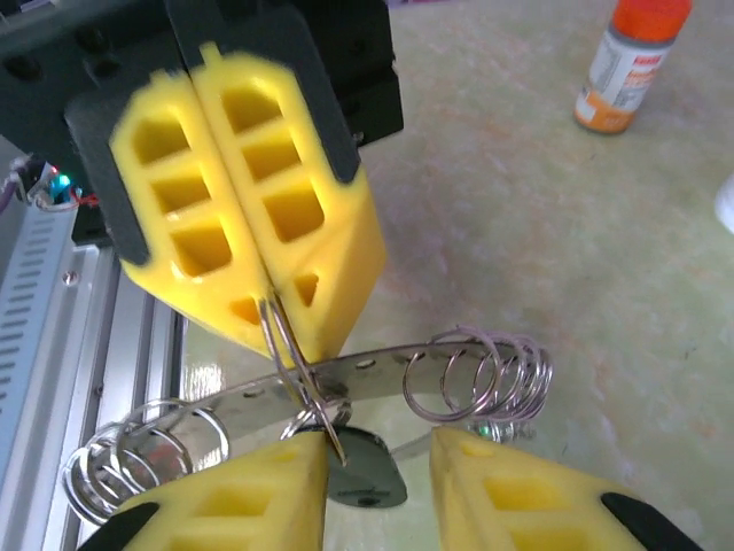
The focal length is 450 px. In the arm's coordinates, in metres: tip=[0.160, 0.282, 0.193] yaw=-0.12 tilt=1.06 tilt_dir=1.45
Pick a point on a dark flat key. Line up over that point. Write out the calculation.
Dark flat key: pixel (369, 476)
Going straight down, the gripper lands at: (379, 470)
Error right in the picture ~ -0.002 m
Error up in the picture ~ 0.000 m
Picture right, in the arm's axes = (cos(yaw), sin(yaw)) = (cos(-0.12), sin(-0.12)) = (0.993, -0.120)
Picture up, in the arm's axes = (-sin(yaw), cos(yaw)) = (0.120, 0.993)
Move = error right * picture right + error up * picture up = -0.002 * (0.993, -0.120) + 0.000 * (0.120, 0.993) = (-0.002, 0.000) m
New position = tip + move = (0.160, 0.282) + (-0.002, 0.000) = (0.158, 0.282) m
Length of the move = sqrt((-0.002)**2 + 0.000**2) = 0.002 m
Lined up already (within 0.02 m)? 0.002 < 0.02, so yes
